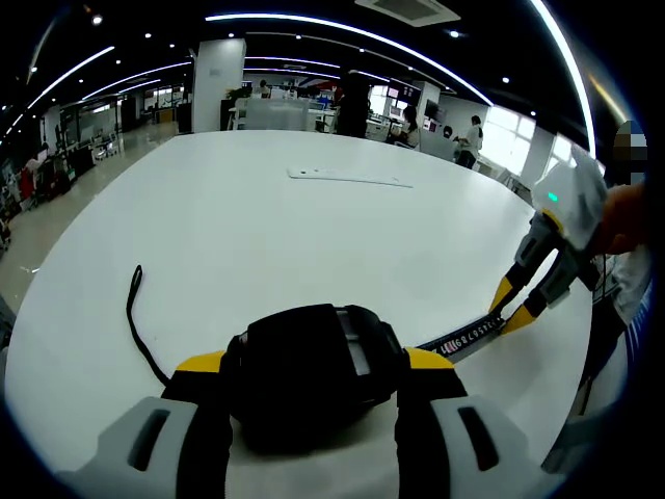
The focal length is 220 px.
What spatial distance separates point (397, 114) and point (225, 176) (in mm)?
3796

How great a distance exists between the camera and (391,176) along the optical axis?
20.60 inches

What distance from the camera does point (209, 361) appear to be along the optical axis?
0.086 metres

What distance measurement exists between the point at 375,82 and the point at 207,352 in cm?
677.7

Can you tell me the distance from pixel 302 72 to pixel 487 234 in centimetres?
693.8

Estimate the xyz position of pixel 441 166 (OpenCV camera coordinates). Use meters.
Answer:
(0.562, -0.416, 0.880)

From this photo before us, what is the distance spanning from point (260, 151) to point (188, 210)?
1.117 feet

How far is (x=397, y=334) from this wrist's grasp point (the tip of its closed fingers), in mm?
83

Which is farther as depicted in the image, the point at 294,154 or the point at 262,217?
the point at 294,154

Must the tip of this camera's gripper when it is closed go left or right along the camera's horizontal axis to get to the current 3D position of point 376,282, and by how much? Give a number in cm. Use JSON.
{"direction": "right", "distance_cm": 5.1}

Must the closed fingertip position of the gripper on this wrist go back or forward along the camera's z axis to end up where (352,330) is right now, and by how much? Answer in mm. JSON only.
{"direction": "back", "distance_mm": 38}

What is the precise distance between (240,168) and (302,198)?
0.179 meters

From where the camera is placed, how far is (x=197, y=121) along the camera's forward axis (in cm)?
375.9

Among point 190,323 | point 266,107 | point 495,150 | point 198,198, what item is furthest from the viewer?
point 495,150

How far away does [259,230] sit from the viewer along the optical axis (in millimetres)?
253

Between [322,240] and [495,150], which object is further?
[495,150]

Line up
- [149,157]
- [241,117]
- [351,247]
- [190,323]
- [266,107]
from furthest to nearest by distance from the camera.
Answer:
1. [241,117]
2. [266,107]
3. [149,157]
4. [351,247]
5. [190,323]

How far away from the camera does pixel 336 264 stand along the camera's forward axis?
0.228 meters

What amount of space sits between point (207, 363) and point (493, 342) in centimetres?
25.7

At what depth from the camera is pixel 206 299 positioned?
16.6 centimetres

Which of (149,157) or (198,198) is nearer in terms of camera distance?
(198,198)

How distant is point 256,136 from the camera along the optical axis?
0.688 m

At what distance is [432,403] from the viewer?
0.190 feet

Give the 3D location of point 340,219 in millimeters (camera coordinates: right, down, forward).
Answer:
(23, -47, 300)

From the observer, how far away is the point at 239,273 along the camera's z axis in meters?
0.196

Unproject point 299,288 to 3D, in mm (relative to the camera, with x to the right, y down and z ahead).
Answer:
(-21, 31, 196)

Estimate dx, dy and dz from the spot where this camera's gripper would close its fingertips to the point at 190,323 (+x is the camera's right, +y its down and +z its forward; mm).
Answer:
(-109, -3, 30)
